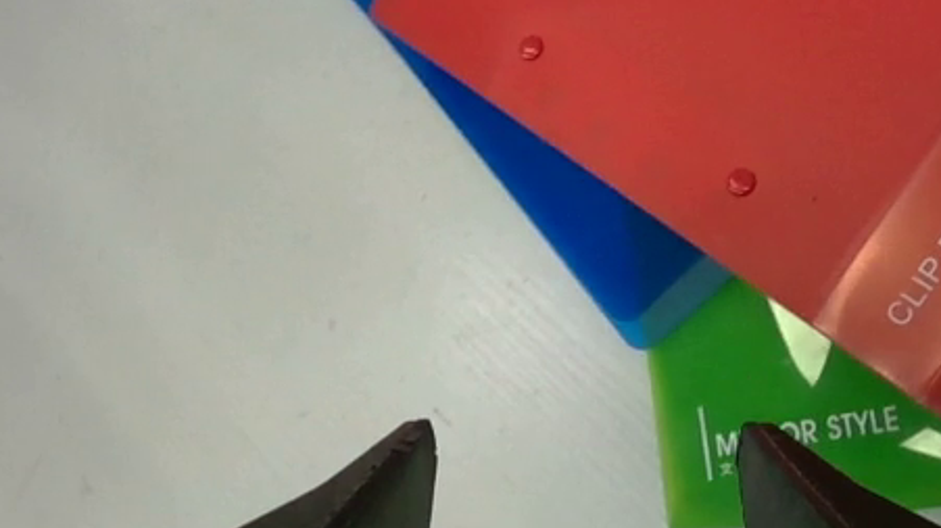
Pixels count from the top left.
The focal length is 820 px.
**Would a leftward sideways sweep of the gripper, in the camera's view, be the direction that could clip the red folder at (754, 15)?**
No

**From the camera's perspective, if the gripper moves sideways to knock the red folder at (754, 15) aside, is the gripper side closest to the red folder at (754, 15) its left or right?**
Right

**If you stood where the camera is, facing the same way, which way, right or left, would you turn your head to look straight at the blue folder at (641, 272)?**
Right

